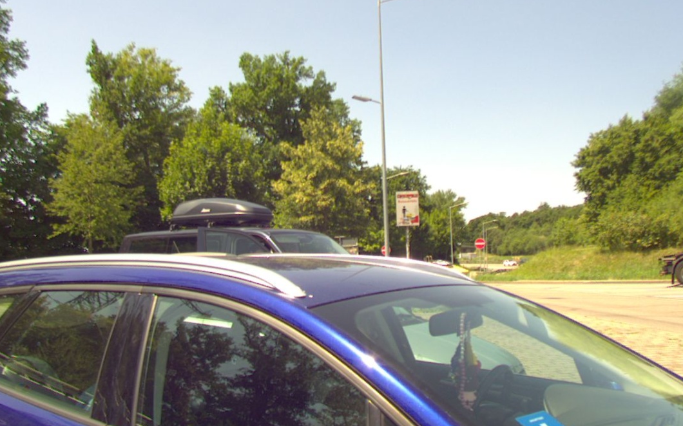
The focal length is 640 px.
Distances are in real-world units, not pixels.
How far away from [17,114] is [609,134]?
42001 mm

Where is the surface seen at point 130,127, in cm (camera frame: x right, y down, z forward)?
(-1483, -581, 4428)

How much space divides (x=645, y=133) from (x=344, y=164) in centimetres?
3354

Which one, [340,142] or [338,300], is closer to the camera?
[338,300]

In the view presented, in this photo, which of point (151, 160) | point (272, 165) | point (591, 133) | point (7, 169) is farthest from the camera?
point (272, 165)

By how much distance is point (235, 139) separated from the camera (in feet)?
119

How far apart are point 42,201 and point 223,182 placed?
36.7ft

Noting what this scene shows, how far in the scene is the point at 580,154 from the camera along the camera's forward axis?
170ft

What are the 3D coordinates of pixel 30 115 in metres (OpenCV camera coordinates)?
(-21.07, -6.41, 42.30)

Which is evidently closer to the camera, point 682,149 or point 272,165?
point 682,149

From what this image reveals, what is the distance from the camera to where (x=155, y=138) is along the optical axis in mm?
52215

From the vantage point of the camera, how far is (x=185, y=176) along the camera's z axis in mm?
35421

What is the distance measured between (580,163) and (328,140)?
107ft

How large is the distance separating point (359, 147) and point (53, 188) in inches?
875

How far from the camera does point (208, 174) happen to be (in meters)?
34.1

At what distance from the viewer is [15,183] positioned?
118 feet

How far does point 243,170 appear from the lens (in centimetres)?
3476

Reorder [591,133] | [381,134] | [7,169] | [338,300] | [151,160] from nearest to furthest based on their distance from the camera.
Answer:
[338,300], [381,134], [7,169], [151,160], [591,133]

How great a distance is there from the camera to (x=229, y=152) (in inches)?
1410

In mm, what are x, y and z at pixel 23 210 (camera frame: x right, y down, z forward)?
(-20533, -214, 39924)

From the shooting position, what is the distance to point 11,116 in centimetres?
3590

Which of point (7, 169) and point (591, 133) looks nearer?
point (7, 169)

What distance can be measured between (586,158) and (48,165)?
38654 mm
